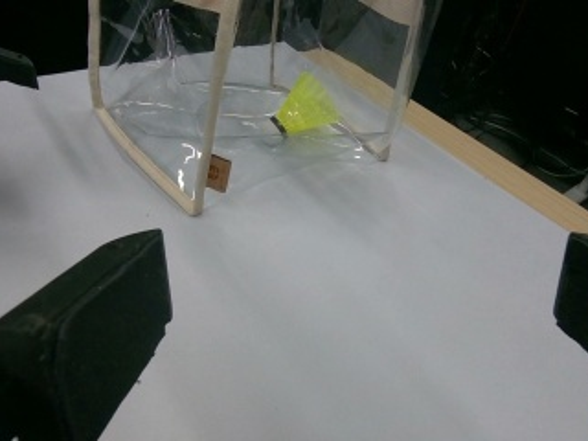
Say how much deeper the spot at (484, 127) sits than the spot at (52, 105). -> 129.4 centimeters
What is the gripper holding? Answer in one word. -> Nothing
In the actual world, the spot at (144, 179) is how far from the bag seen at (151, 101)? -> 12.3 centimeters
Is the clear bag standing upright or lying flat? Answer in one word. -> Upright
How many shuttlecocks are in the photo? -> Just one
